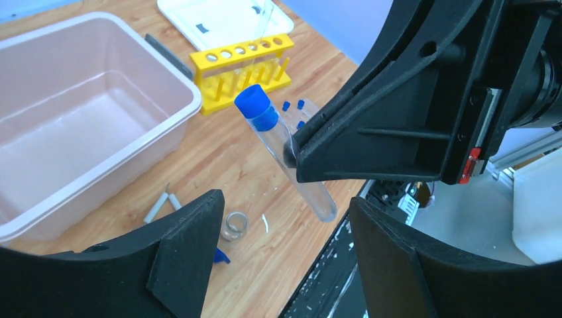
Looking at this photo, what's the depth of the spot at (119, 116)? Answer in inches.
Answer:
19.9 in.
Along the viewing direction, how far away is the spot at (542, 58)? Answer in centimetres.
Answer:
14.8 cm.
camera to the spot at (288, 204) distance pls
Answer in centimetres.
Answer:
54.7 cm.
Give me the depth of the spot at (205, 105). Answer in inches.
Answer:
22.2 in.
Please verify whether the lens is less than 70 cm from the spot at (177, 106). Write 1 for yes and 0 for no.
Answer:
1
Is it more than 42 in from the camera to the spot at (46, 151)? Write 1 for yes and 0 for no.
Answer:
0
